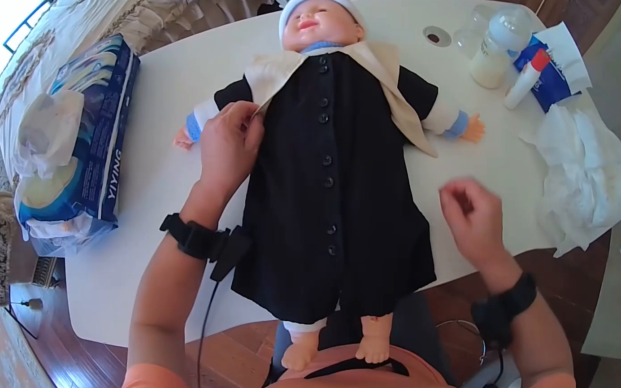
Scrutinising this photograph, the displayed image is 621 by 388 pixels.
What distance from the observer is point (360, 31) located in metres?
0.345

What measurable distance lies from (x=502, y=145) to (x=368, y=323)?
32.8 cm

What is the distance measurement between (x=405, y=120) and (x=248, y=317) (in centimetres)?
32.3

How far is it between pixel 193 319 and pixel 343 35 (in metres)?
0.425

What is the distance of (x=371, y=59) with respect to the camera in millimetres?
301

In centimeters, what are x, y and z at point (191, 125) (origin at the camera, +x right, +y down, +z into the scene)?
(-17.5, -9.8, 36.7)

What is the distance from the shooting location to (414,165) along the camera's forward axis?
1.170ft

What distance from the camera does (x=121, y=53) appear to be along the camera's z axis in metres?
0.384

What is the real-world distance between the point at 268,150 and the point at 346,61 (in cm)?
14.1

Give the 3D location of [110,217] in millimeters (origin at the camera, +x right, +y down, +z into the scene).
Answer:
(-307, 42, 342)

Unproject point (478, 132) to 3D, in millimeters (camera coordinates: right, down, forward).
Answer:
(247, -87, 343)

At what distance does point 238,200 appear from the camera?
0.364m

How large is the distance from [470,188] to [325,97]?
18.5 centimetres

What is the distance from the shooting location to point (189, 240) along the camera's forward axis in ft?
0.864

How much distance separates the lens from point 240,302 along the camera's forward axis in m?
0.326

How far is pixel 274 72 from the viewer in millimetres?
308

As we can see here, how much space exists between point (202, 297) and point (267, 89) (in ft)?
0.914

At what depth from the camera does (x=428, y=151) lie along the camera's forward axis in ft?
1.177
